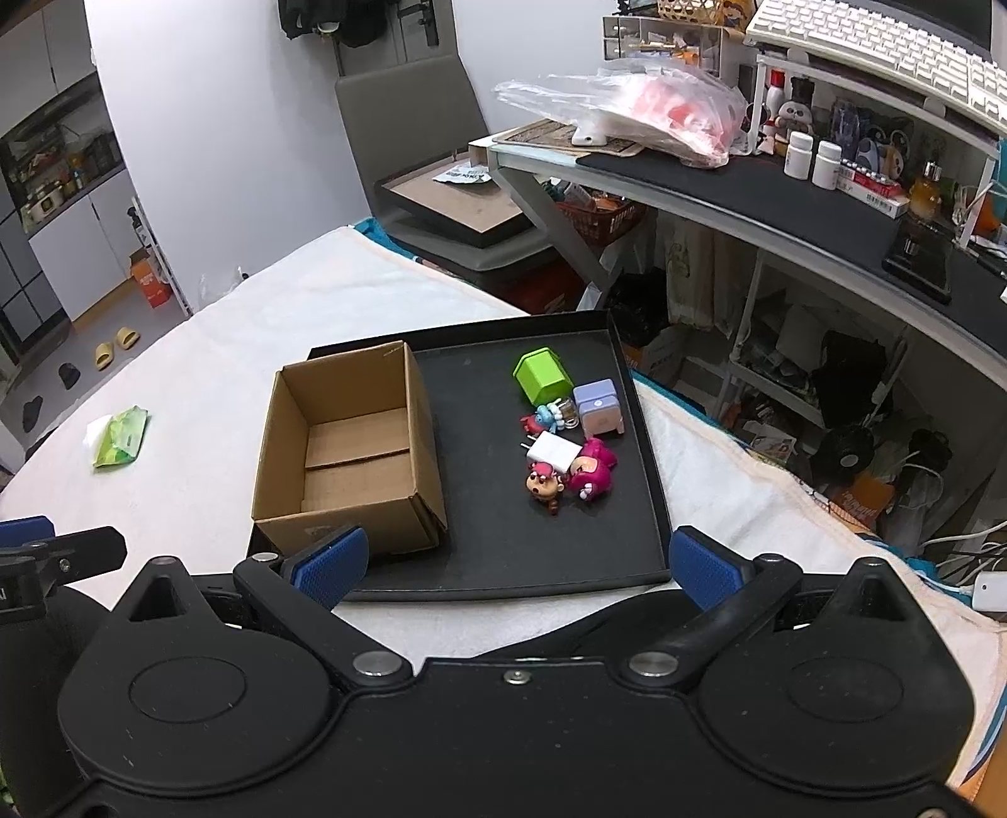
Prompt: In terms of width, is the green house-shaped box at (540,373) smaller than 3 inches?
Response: yes

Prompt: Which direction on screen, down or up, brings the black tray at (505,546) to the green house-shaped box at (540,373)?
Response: up

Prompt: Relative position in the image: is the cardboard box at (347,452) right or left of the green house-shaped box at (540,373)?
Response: left

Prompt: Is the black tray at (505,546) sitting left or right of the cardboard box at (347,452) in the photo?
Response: right

